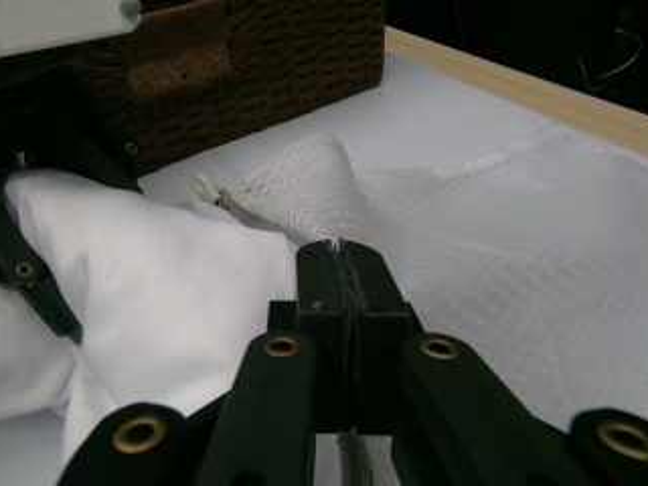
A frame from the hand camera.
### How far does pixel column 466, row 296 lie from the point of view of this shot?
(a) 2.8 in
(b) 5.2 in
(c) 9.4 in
c

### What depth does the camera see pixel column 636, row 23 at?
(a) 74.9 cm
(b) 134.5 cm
b

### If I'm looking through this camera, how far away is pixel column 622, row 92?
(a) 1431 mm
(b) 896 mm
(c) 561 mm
a

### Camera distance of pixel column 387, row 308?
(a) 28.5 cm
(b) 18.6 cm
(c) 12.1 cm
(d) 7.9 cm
d

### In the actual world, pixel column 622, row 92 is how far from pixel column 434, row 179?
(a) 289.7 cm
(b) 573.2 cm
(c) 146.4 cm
c

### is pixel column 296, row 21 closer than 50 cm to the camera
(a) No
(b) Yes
b

